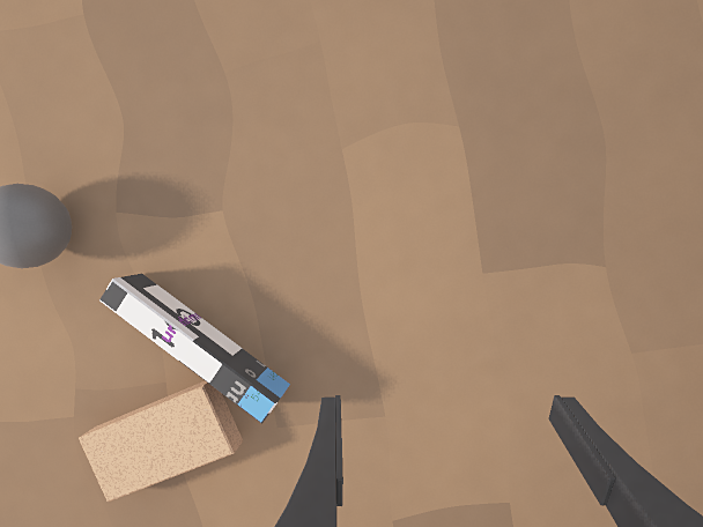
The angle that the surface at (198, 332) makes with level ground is 90 degrees.
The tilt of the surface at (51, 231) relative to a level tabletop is 74 degrees.
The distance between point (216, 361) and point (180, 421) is 4.2 cm.
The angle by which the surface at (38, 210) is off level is 63 degrees.
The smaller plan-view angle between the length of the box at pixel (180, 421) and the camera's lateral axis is 24 degrees.
